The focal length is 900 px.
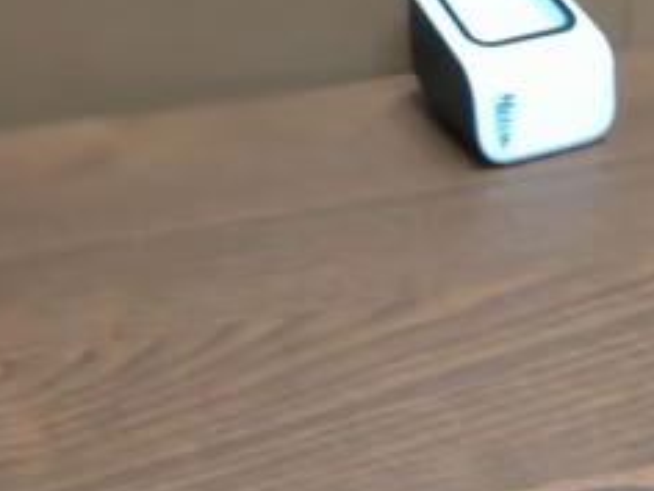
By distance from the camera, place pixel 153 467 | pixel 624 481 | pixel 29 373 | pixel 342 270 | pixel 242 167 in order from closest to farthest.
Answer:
pixel 624 481 → pixel 153 467 → pixel 29 373 → pixel 342 270 → pixel 242 167

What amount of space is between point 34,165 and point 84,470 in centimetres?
27.1

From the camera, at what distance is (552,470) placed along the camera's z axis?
1.053 feet

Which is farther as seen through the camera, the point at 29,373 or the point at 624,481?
the point at 29,373

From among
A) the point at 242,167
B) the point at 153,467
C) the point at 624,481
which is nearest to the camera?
the point at 624,481

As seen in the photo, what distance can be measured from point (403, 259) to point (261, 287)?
69 millimetres

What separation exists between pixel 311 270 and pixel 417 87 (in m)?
0.218

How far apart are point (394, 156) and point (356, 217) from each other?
0.069 m

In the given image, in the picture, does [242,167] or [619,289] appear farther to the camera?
[242,167]

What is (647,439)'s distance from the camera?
32.7cm

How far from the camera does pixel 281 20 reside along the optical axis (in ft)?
2.010

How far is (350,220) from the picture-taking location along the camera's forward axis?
0.471 meters

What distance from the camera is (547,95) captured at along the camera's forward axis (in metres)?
0.492

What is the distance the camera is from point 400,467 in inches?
12.99

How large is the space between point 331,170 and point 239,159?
5.9 cm

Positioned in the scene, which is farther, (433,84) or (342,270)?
(433,84)

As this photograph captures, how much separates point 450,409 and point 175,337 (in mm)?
128

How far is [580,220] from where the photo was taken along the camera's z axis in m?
0.450

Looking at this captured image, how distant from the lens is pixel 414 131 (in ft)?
1.808

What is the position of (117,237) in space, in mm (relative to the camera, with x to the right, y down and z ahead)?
(-109, -5, 480)

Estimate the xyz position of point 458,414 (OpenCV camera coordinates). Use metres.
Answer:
(0.051, 0.064, 0.348)

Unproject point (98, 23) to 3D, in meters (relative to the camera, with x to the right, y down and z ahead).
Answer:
(-0.152, -0.148, 0.600)

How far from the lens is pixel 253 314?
0.413 metres
